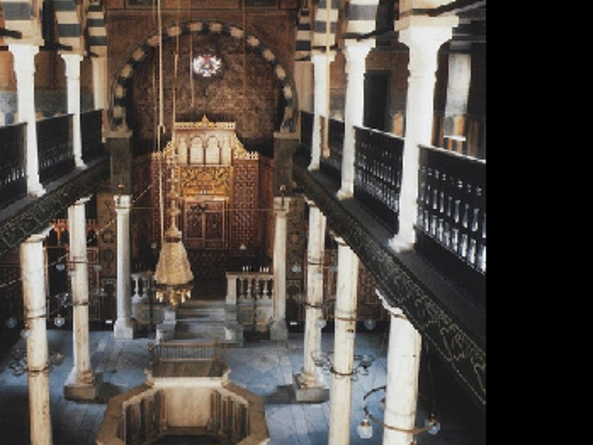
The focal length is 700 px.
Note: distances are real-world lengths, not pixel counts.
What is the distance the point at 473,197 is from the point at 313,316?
8.02m

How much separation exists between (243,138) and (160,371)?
7.05 meters

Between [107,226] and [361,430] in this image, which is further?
[107,226]

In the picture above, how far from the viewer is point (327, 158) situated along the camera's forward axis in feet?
36.5

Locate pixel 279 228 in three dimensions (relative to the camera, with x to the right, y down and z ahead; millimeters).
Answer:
(-361, 126, 14979)

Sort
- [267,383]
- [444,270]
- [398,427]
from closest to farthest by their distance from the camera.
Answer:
[444,270] < [398,427] < [267,383]

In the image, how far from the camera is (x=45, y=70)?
49.8 ft

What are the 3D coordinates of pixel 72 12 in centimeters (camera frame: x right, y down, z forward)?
(-385, -361, 1187)

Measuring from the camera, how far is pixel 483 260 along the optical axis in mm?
4591

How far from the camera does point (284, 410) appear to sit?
12.3 m

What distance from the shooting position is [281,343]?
50.2ft

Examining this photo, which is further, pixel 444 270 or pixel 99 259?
pixel 99 259

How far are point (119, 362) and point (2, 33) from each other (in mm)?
7865

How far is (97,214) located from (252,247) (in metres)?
3.86

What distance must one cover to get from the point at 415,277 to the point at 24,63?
610cm

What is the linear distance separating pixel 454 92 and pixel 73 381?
9293 mm

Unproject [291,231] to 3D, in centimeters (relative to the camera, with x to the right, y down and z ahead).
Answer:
(-12, 21, 1573)

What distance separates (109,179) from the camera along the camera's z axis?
15.0m

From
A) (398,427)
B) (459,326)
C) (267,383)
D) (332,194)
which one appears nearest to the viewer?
(459,326)

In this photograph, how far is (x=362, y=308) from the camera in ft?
53.7

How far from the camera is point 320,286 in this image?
12.3 meters

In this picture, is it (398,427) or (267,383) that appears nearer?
(398,427)

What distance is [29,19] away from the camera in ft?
29.7
